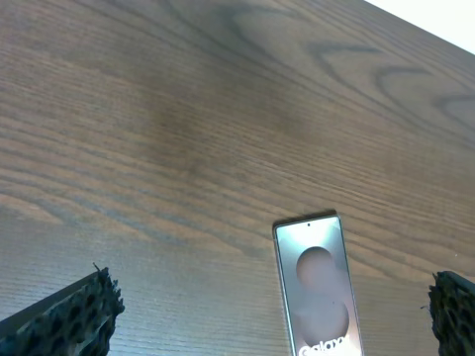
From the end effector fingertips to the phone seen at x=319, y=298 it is 266 millimeters.
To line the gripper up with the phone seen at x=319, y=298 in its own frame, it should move 54 millimeters to the right and 190 millimeters down.
